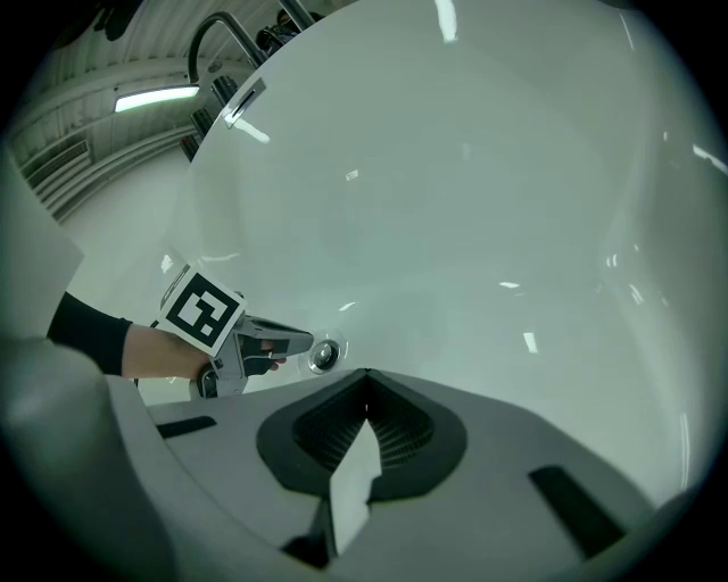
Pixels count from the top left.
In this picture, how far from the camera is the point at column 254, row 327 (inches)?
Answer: Roughly 7.3 in.
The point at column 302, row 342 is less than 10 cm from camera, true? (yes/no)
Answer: no
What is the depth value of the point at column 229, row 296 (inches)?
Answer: Close to 5.7 in.
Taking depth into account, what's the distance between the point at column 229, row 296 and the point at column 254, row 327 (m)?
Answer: Somewhere around 0.058 m.
